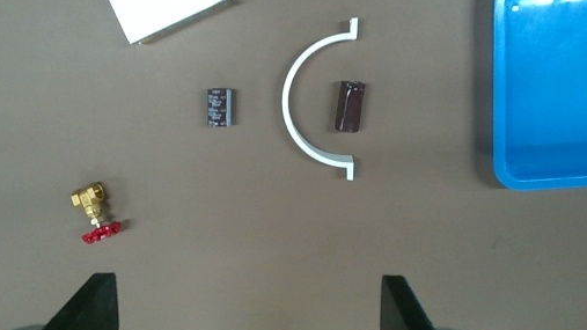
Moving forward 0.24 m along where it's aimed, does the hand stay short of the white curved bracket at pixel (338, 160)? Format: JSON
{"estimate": true}

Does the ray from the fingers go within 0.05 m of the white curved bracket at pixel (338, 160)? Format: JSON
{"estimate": false}

